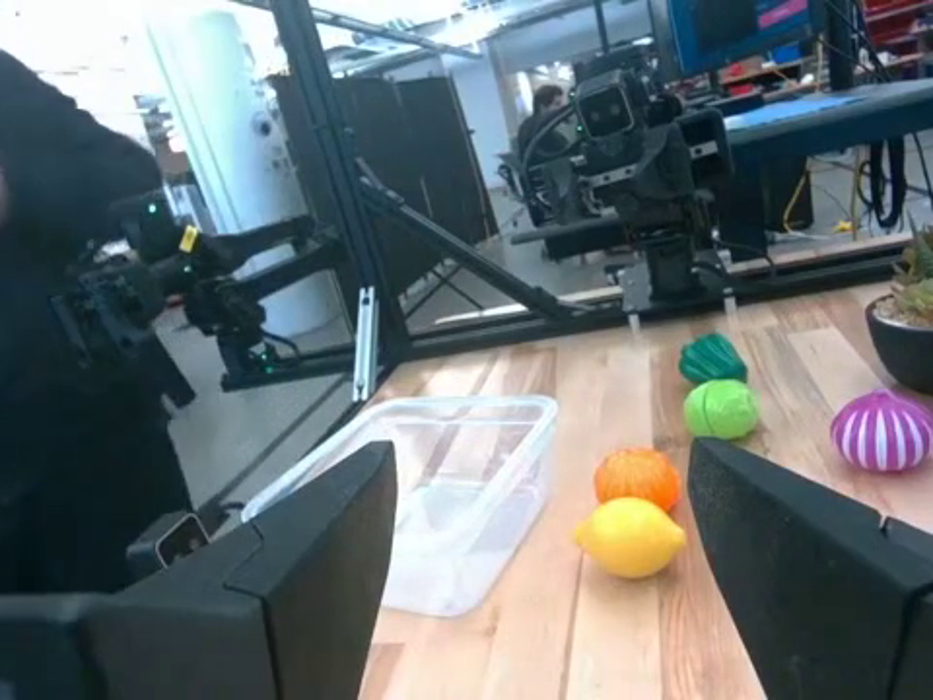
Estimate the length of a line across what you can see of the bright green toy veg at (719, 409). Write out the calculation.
Real size: about 4.9 cm
Endpoints: (685, 409), (757, 409)
Size in the image = 757 - 685 = 72 px
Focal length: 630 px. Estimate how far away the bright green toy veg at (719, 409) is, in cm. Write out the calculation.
Depth = focal length * real size / size in the image = 630 * 4.9 / 72 = 42.9 cm
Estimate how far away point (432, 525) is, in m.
0.461
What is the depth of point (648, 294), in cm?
76.0
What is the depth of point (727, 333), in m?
0.655
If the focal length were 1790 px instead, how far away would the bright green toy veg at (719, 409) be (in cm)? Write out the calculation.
Depth = focal length * real size / size in the image = 1790 * 4.9 / 72 = 121.8 cm
